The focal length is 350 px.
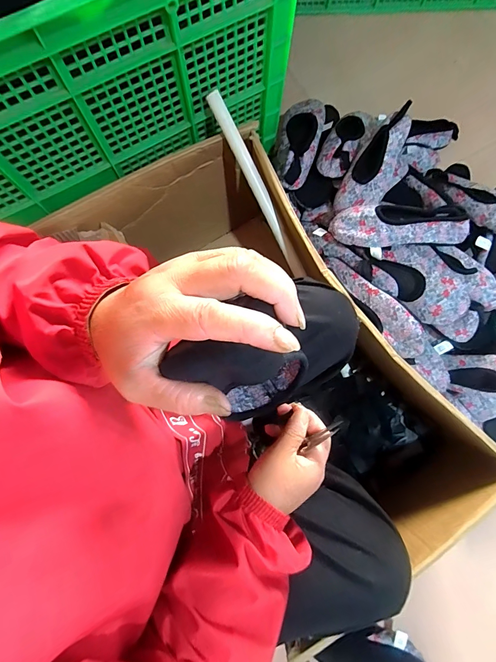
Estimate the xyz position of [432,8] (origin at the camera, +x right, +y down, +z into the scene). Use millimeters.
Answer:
(544, -949, 1020)

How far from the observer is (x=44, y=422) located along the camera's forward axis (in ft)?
0.629

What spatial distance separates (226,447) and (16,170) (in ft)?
1.681

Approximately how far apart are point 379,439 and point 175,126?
709 millimetres

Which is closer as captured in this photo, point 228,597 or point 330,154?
point 228,597

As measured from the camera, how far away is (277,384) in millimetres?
390

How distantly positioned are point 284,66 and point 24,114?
1.400 ft

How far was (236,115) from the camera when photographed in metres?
0.655

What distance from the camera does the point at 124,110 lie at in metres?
0.530

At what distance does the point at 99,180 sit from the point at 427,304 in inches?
25.73

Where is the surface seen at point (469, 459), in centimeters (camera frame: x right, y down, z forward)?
(41.1, 23.8, 64.3)

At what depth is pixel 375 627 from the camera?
2.386 ft

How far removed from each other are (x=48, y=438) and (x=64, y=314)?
0.081 m

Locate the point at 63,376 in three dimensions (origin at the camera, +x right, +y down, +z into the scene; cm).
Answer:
(-12.7, 3.1, 23.9)

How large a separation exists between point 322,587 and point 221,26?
0.759m

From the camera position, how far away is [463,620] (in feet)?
2.683

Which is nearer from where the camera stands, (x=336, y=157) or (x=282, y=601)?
(x=282, y=601)

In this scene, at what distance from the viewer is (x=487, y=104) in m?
0.969

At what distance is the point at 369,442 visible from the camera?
2.346ft

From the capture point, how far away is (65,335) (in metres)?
0.232

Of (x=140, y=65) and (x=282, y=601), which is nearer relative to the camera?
(x=282, y=601)

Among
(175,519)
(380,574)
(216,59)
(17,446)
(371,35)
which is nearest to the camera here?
(17,446)

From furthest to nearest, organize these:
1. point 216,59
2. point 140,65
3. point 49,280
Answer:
point 216,59
point 140,65
point 49,280
